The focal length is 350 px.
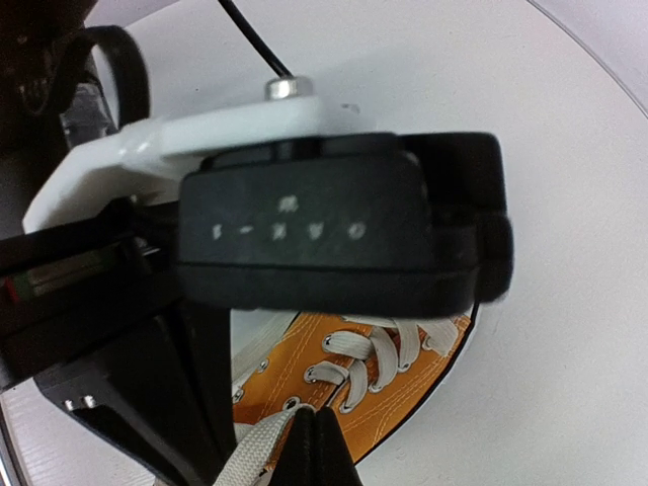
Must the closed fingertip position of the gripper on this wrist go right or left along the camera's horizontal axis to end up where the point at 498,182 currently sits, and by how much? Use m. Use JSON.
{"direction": "right", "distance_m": 0.023}

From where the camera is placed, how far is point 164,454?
7.9 cm

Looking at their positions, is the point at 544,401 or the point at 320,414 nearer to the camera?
the point at 320,414

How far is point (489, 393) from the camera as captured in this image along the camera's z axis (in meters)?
0.18

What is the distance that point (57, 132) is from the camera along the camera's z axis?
0.08m

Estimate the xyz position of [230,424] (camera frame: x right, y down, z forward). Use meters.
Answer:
(-0.027, 0.056, 0.096)

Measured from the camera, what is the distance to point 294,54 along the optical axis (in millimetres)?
286

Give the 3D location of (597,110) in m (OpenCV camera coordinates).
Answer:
(0.286, -0.135, 0.257)

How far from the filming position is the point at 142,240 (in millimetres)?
84

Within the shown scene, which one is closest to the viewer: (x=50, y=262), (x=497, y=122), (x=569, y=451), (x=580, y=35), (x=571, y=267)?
(x=50, y=262)

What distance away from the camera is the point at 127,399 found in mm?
68

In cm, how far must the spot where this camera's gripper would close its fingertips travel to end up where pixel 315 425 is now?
1.3

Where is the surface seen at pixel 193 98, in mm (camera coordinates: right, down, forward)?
(-107, -126, 274)

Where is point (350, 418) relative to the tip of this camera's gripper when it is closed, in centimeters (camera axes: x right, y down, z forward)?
(1.4, 3.0, 5.4)

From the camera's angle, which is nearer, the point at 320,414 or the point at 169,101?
the point at 320,414

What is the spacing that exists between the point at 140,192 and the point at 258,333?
5.65 inches

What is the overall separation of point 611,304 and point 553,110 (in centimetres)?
17.9

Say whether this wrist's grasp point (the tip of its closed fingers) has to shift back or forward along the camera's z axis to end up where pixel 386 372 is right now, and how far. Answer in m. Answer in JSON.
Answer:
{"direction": "forward", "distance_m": 0.055}

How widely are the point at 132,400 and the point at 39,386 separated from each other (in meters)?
0.05

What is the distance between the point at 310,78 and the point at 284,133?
0.27 metres

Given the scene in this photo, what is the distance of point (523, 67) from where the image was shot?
0.28 meters

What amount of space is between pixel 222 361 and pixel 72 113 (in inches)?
3.44

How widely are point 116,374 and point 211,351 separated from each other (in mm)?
32

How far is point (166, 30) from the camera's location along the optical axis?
1.043 ft

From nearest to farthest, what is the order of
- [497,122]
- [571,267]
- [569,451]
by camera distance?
[569,451] < [571,267] < [497,122]

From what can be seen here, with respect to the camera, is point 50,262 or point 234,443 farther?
point 234,443

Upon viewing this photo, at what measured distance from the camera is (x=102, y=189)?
2.48 inches
